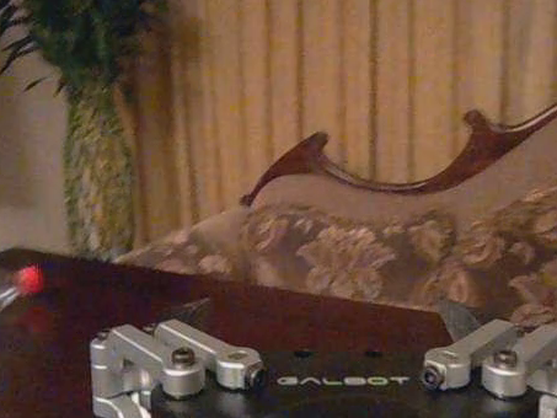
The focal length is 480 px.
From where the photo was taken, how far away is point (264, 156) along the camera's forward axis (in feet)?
8.336

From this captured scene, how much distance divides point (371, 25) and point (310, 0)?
32.2 centimetres

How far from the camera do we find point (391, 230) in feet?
4.984

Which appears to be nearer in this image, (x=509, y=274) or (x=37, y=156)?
(x=509, y=274)

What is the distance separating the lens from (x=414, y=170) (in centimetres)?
221.8

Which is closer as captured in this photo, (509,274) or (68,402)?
(68,402)

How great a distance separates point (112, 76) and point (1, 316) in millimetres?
1690

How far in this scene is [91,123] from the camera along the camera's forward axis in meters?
2.099

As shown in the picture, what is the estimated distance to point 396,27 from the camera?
2078mm

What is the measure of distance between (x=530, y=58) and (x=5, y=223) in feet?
8.919

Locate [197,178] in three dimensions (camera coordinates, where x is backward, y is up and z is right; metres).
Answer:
(-2.742, 0.172, -0.454)

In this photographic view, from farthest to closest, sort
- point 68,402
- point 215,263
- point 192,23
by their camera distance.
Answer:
point 192,23 → point 215,263 → point 68,402

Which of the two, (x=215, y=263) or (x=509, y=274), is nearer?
(x=509, y=274)

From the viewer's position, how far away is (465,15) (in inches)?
76.25

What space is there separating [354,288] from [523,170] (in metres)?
0.648

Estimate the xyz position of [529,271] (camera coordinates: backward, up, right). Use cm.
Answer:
(-126.2, -16.8, 67.7)

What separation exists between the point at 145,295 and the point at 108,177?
1719 millimetres

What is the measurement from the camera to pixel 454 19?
196.5 centimetres

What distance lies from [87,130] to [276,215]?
100.2 cm

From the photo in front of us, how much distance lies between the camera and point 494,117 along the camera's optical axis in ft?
6.403

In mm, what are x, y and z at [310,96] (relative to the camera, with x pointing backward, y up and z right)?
(-2338, 552, 159)

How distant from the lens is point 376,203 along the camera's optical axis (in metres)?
1.688

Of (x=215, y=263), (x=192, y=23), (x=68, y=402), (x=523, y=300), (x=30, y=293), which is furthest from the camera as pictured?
(x=192, y=23)
